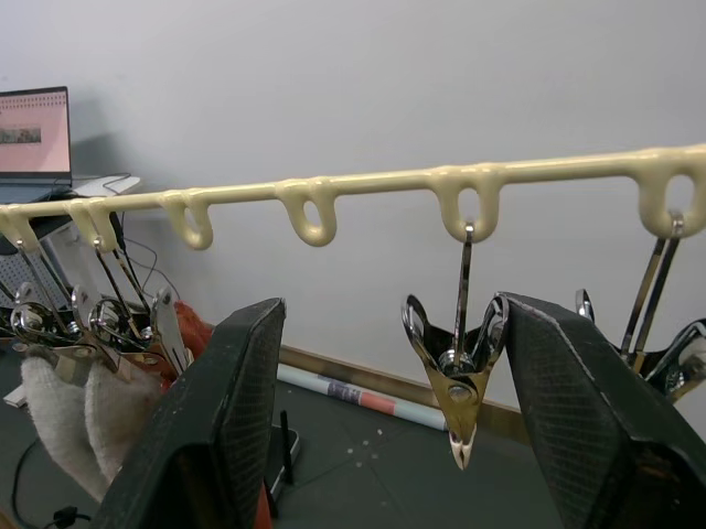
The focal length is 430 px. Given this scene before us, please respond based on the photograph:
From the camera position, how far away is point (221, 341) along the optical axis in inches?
3.11

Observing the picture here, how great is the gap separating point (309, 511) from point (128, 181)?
0.843 meters

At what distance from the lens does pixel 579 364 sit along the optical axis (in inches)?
2.70

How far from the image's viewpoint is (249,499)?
75 millimetres

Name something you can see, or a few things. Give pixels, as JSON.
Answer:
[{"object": "empty metal clip", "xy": [458, 365]}]

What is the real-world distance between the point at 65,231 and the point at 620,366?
103.3 cm

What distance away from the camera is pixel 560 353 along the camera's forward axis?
0.074 metres

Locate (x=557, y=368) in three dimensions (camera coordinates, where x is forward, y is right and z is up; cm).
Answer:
(7.5, 3.7, -1.9)

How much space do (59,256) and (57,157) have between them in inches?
9.03

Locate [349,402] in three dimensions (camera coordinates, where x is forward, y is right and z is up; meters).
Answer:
(1.128, -0.002, -0.373)

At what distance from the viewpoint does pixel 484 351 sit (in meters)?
0.109

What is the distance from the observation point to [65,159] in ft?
3.050

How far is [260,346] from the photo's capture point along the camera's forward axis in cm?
7.9

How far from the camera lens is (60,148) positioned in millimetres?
932
